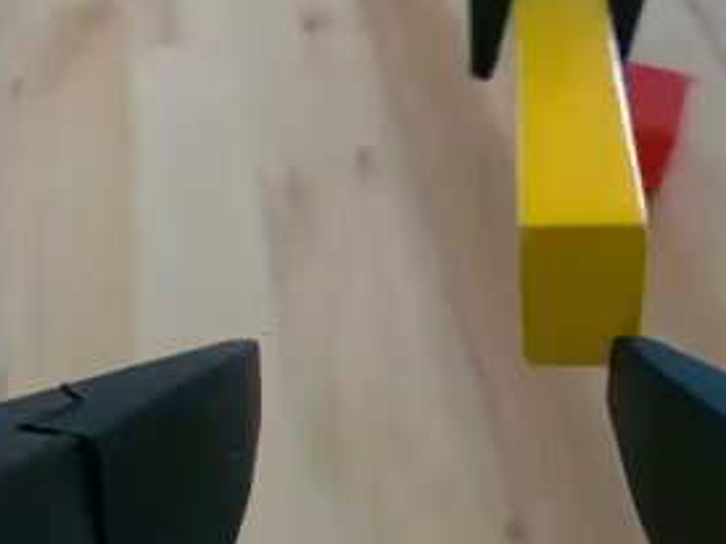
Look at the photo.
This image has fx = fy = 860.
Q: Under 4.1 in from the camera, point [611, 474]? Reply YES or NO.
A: NO.
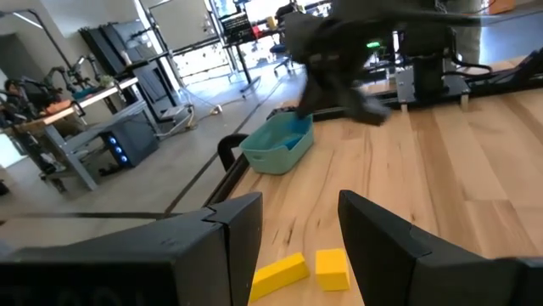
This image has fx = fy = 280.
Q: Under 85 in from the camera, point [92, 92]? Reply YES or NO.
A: NO.
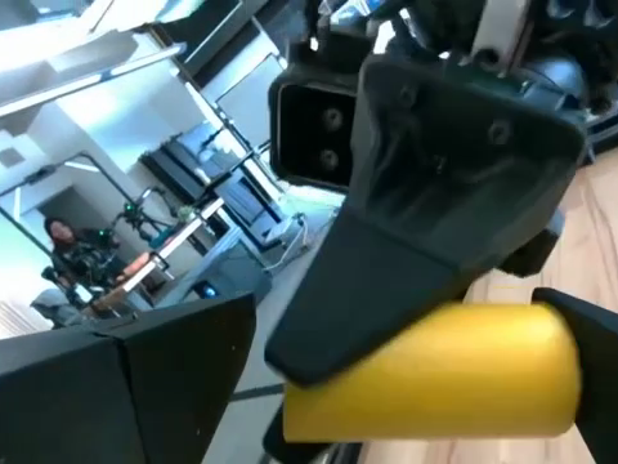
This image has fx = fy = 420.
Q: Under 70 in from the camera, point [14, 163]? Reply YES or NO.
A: NO.
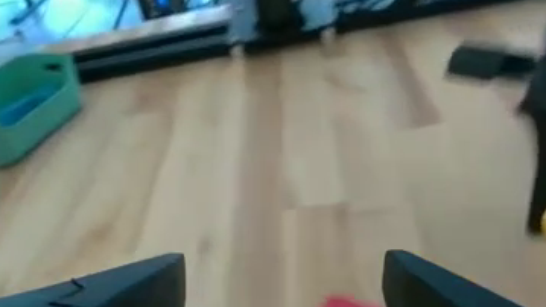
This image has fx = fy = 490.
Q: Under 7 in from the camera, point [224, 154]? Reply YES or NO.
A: NO.
